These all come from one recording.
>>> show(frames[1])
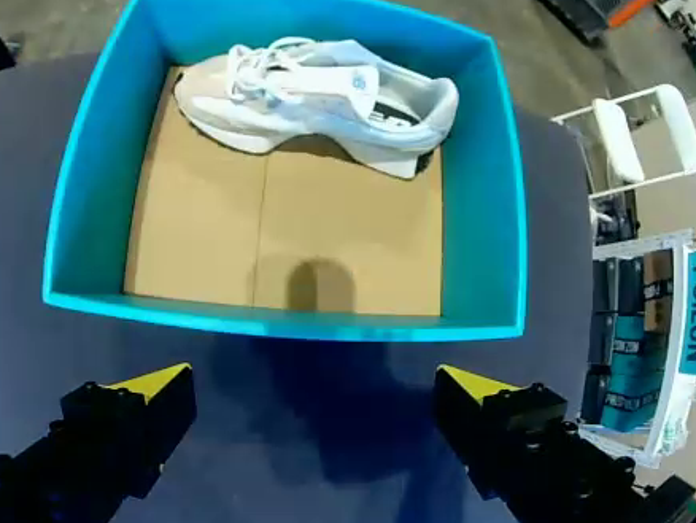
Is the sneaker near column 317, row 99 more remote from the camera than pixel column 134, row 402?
yes
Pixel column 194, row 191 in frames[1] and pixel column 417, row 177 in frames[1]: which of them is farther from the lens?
pixel column 417, row 177 in frames[1]
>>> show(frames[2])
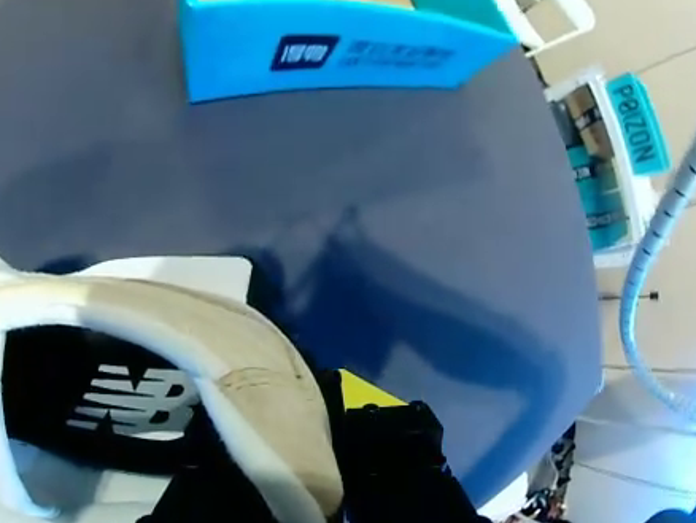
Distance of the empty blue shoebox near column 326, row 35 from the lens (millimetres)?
about 242mm
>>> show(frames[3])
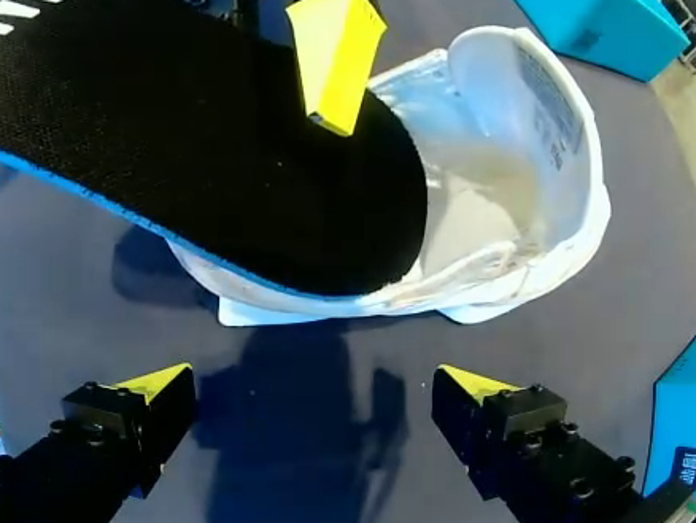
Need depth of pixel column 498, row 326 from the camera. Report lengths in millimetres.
about 219mm
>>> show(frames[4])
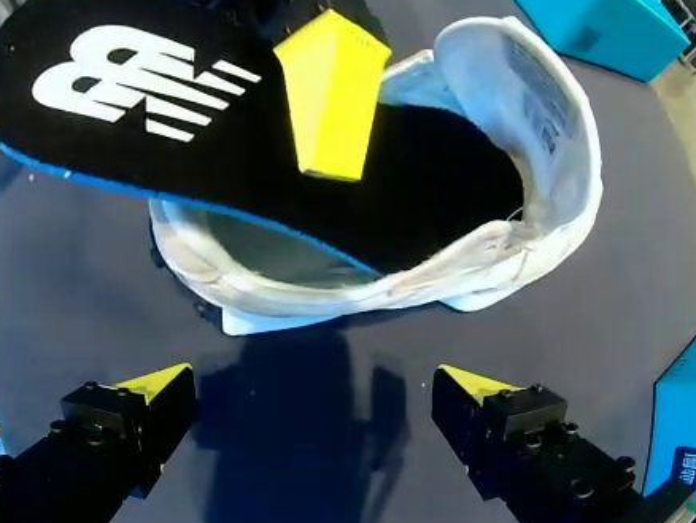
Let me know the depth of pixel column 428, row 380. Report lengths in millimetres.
about 205mm
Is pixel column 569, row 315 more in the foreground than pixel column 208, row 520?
no
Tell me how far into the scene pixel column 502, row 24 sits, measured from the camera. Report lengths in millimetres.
about 71mm
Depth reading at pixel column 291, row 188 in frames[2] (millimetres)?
about 321mm
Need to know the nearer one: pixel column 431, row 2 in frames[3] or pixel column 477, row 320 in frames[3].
pixel column 477, row 320 in frames[3]
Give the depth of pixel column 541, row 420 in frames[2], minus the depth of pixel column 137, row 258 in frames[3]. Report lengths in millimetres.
275mm
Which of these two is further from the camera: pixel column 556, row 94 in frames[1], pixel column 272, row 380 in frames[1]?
pixel column 556, row 94 in frames[1]
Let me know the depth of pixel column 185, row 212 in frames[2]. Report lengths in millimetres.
about 278mm
